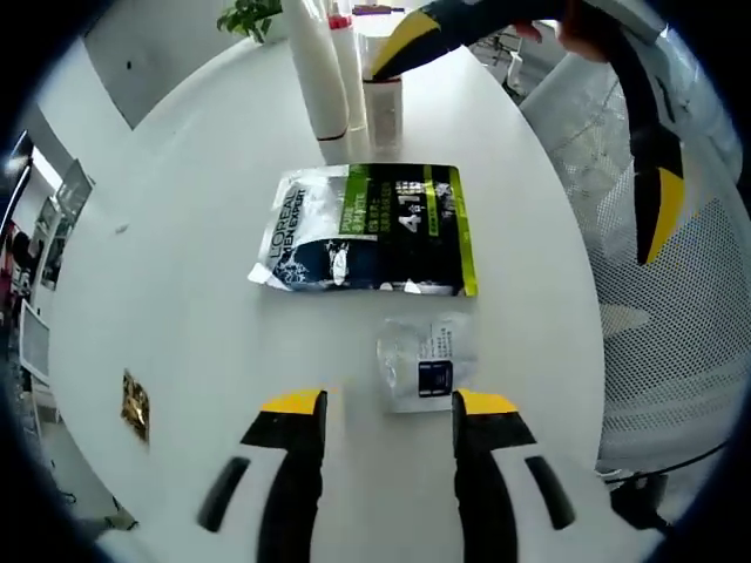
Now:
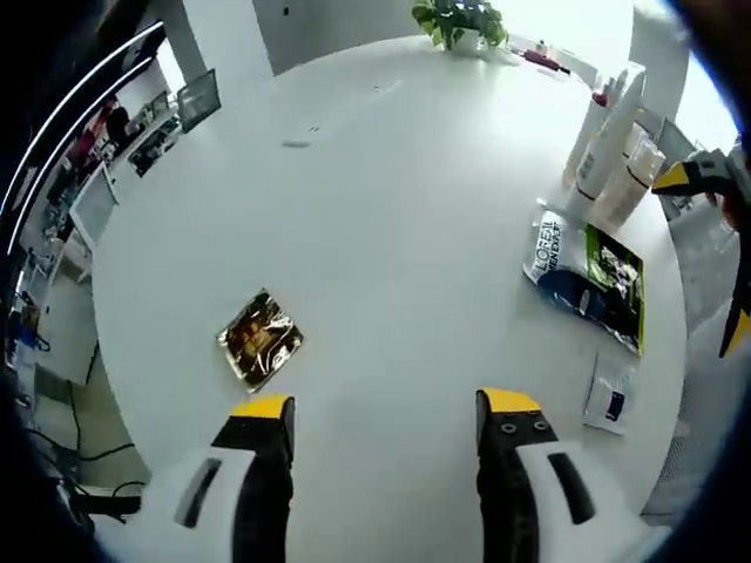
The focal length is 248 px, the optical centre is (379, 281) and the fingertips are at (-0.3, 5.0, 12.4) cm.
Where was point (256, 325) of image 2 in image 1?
[131, 398]
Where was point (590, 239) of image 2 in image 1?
[354, 183]
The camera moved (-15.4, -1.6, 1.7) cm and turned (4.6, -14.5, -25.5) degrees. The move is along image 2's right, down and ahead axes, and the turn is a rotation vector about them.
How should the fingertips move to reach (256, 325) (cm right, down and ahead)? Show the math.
Same point in image 1: (131, 398)
Lens distortion: too large to triangulate
Depth by eye ≈ 17.7 cm
Right of the camera ≈ -9.7 cm
Down from the camera ≈ 3.5 cm
Offset = (right, down, depth) - fingertips = (-9.7, 3.5, 17.7) - (-0.3, 5.0, 12.4) = (-9.4, -1.5, 5.3) cm
Between the fingers? no
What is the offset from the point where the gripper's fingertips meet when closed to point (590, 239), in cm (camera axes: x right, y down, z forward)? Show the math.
Same point in image 1: (354, 183)
Lens distortion: too large to triangulate
Depth by eye ≈ 18.0 cm
Right of the camera ≈ 21.3 cm
Down from the camera ≈ -4.2 cm
Offset = (right, down, depth) - fingertips = (21.3, -4.2, 18.0) - (-0.3, 5.0, 12.4) = (21.6, -9.2, 5.6) cm
Between the fingers? no
